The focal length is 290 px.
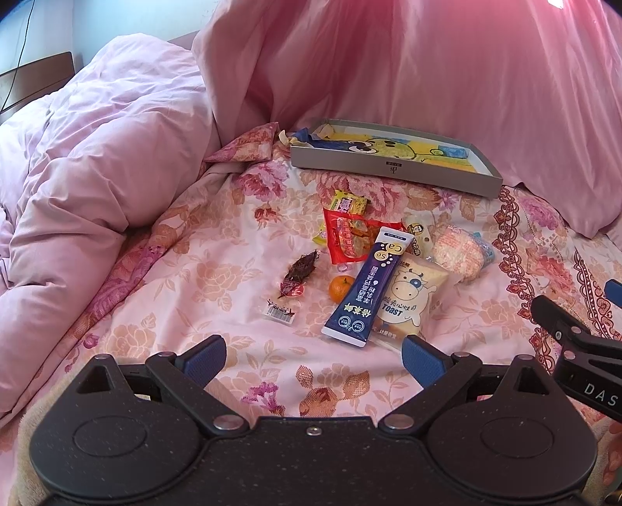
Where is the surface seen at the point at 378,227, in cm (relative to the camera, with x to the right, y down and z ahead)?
(8.6, -5.5, 38.3)

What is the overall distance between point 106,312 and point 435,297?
391 mm

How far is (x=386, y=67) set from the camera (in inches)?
21.54

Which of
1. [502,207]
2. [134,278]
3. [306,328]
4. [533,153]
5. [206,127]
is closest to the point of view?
[306,328]

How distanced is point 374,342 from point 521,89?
69.8cm

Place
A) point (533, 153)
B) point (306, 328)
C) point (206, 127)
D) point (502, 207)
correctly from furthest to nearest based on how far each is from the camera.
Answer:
point (533, 153), point (206, 127), point (502, 207), point (306, 328)

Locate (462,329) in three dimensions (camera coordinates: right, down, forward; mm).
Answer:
(163, 67, 288)

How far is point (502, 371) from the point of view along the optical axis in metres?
0.082

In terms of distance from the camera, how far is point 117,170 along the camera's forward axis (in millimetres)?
306

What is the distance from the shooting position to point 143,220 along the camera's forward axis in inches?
15.45

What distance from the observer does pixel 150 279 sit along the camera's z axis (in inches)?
13.31

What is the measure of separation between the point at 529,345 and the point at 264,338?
11.82 inches

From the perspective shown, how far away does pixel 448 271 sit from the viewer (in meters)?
0.318

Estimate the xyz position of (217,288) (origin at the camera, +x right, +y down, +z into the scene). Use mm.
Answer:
(-119, 25, 342)

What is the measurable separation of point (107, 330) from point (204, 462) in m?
0.311

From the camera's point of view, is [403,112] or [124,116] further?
[403,112]

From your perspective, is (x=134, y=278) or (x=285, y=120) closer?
(x=134, y=278)

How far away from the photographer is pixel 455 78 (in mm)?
483

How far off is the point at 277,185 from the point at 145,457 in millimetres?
467

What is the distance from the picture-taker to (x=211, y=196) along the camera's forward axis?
470 millimetres

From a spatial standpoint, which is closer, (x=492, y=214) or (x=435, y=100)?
(x=492, y=214)

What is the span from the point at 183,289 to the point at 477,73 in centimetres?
71.7

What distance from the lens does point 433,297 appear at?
0.975 feet
